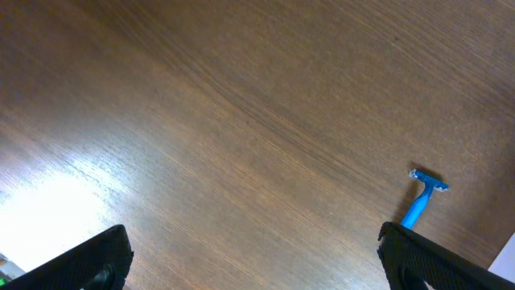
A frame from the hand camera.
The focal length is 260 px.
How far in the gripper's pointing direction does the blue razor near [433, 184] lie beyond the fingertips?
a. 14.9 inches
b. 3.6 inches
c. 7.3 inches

c

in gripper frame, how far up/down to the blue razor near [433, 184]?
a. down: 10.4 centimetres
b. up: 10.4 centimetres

a

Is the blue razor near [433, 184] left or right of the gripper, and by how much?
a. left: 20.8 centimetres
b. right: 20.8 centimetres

b

